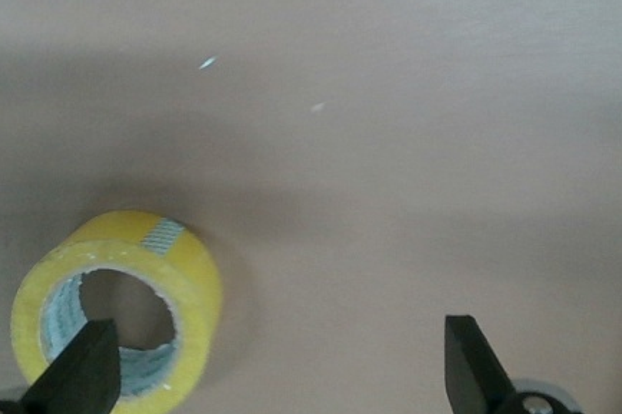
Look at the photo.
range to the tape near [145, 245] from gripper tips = 5 in
